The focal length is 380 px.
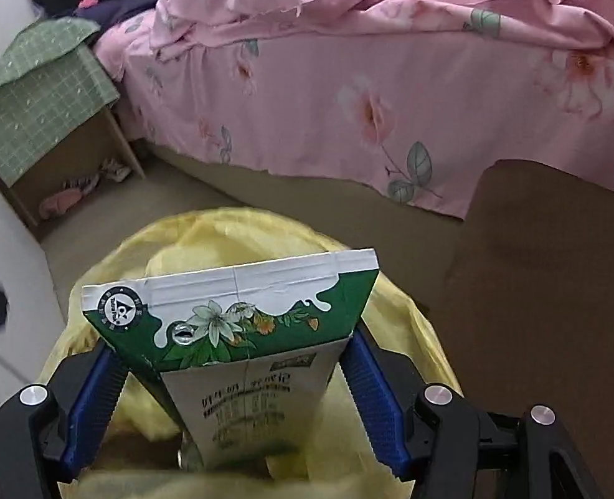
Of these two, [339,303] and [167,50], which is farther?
[167,50]

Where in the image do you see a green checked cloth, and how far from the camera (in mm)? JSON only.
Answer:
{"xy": [35, 97], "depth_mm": 1096}

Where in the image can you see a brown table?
(577, 289)

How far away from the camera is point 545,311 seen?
0.19 m

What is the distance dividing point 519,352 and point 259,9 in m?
0.55

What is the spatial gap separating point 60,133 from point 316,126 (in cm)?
115.2

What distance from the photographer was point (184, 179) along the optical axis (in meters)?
1.46

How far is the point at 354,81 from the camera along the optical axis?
1.671 feet

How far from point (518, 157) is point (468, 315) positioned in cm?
28.2

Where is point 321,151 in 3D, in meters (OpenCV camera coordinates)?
(0.029, -0.175, 0.677)

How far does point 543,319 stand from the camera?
18.5cm

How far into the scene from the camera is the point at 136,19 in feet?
3.88

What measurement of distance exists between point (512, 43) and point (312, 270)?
0.36 meters

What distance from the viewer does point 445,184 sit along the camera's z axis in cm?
49.9

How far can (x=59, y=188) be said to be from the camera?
1.58 metres

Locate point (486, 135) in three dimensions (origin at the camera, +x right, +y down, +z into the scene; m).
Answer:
(0.216, -0.126, 0.405)

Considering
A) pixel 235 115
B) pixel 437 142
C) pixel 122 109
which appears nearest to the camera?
pixel 437 142

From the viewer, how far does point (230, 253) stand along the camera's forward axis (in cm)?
26.1

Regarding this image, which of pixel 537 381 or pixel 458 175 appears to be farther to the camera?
pixel 458 175
